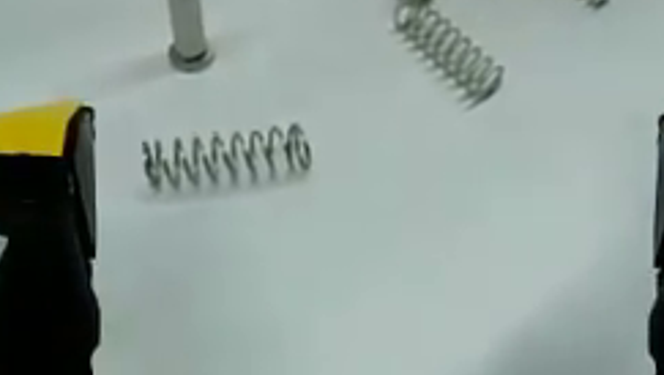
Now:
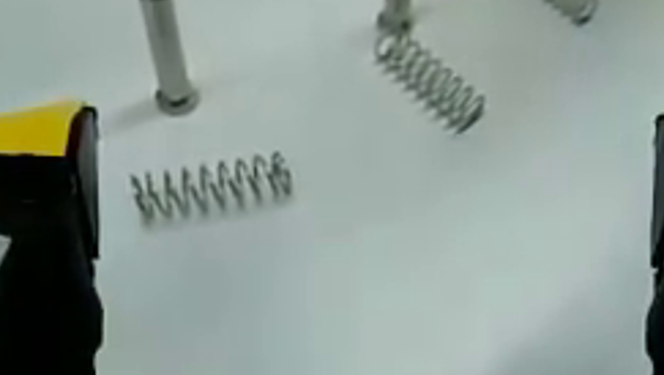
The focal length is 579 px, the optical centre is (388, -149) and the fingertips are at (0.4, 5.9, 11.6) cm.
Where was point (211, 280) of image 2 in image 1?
[219, 257]
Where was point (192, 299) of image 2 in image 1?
[198, 274]
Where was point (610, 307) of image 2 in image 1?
[613, 305]
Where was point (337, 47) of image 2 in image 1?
[357, 14]
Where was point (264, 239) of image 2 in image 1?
[275, 216]
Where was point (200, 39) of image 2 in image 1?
out of view
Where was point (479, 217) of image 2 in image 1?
[493, 192]
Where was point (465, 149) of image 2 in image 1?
[478, 126]
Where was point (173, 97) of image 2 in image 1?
[187, 53]
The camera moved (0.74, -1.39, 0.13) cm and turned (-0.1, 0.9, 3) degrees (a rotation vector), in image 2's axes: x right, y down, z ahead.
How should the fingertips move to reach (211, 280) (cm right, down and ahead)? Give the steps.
In image 1: (219, 257)
Lens distortion: too large to triangulate
Estimated depth ~ 13.2 cm
Right of the camera ~ -5.3 cm
Down from the camera ~ 12.8 cm
From the fingertips = (right, down, depth) - fingertips = (-5.3, 12.8, 13.2) - (0.4, 5.9, 11.6) = (-5.7, 6.9, 1.6) cm
If I closed now, would that point be between the fingertips? no
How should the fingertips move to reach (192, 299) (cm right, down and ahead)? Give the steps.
In image 1: (198, 274)
Lens distortion: too large to triangulate
Estimated depth ~ 12.5 cm
Right of the camera ~ -5.7 cm
Down from the camera ~ 13.1 cm
From the fingertips = (right, down, depth) - fingertips = (-5.7, 13.1, 12.5) - (0.4, 5.9, 11.6) = (-6.1, 7.2, 0.9) cm
If I closed now, would that point be between the fingertips? no
